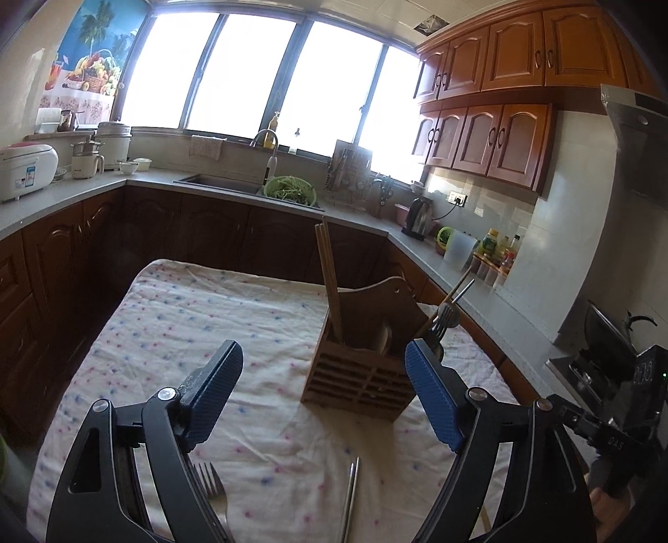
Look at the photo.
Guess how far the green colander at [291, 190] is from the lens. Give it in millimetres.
Roughly 1427 millimetres.
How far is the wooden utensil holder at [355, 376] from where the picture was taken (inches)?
Maybe 11.5 inches.
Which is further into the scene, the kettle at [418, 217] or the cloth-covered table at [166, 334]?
That would be the kettle.
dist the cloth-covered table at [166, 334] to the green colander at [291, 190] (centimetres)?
It's about 122.9 centimetres.
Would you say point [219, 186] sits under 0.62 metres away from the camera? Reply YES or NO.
NO
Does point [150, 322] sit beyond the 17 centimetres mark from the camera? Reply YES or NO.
YES
